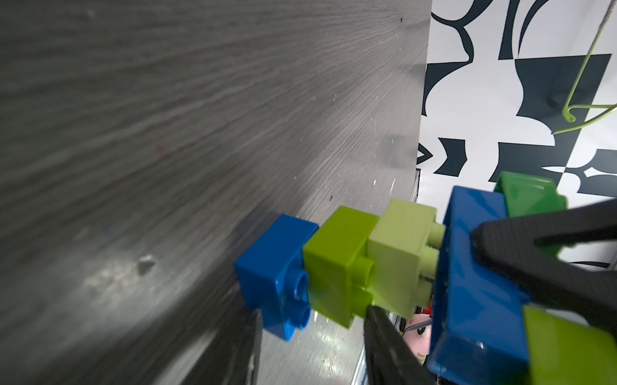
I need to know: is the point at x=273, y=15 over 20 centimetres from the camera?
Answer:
No
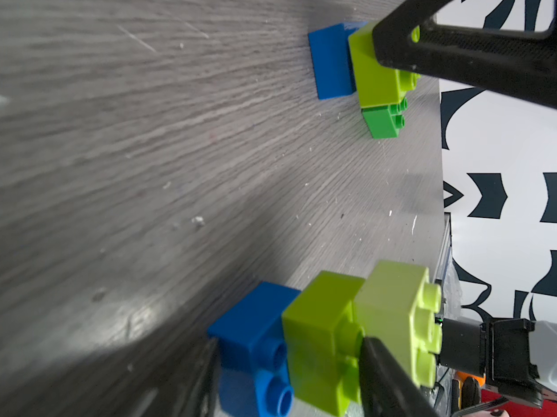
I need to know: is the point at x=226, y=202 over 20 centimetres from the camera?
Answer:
No
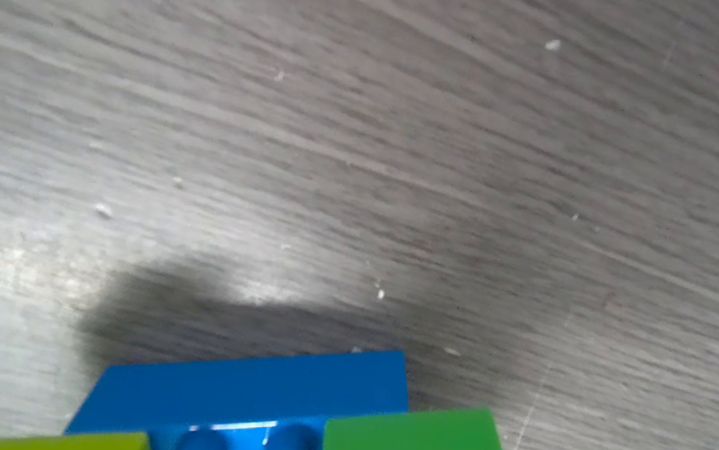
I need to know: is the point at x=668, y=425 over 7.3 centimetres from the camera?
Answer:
Yes
